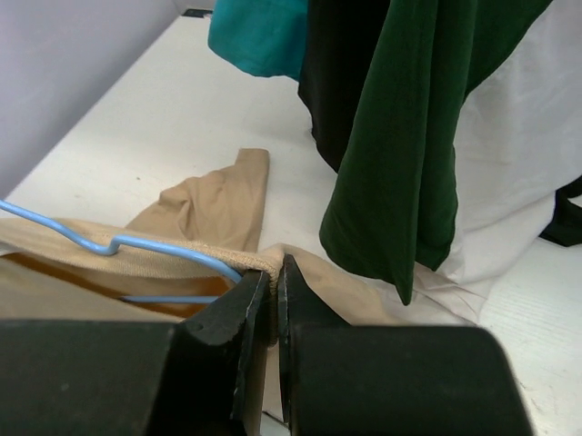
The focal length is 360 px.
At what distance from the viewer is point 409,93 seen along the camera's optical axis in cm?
17.3

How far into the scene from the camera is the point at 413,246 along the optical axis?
24.9cm

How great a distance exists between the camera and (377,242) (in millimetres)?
276

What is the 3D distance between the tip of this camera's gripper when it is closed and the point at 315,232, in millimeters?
349

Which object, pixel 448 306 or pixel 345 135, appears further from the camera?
pixel 448 306

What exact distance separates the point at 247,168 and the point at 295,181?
8.3 centimetres

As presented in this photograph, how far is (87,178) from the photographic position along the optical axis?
65.7 centimetres

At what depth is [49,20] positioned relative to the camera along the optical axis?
681 mm

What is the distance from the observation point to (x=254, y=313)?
8.5 centimetres

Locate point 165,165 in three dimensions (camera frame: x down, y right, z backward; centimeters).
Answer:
(-10.2, -22.3, -62.9)

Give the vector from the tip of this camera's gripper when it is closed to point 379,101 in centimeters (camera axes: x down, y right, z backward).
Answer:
(-8.3, 5.4, -4.4)

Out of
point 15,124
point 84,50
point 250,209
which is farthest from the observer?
point 84,50

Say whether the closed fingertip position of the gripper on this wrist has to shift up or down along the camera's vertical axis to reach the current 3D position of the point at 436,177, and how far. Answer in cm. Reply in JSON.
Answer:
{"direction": "up", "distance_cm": 4.4}

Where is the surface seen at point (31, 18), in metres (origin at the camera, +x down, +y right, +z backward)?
(-0.381, -0.483, -0.656)

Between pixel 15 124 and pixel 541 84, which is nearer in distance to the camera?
pixel 541 84

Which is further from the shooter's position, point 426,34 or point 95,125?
point 95,125

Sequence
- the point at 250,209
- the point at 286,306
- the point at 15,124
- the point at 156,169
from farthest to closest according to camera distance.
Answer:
the point at 15,124 → the point at 156,169 → the point at 250,209 → the point at 286,306

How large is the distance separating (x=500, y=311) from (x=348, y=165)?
277 millimetres

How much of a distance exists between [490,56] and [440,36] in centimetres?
6.0

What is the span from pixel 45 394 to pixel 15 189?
841 millimetres

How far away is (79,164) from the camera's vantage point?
68.2 centimetres

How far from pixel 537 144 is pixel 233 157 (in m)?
0.433

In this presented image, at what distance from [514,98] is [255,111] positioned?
0.488 metres

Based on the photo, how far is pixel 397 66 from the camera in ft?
0.560

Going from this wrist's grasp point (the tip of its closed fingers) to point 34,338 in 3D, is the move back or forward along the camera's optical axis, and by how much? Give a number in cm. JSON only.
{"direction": "back", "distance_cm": 11.6}

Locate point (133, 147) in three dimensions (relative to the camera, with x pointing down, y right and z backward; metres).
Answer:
(-0.144, -0.300, -0.673)

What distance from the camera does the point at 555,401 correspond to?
1.125ft
